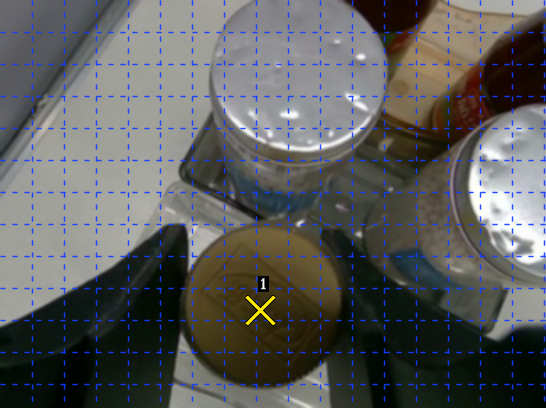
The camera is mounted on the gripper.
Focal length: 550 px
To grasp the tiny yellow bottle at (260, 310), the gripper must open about 3.0 centimetres.
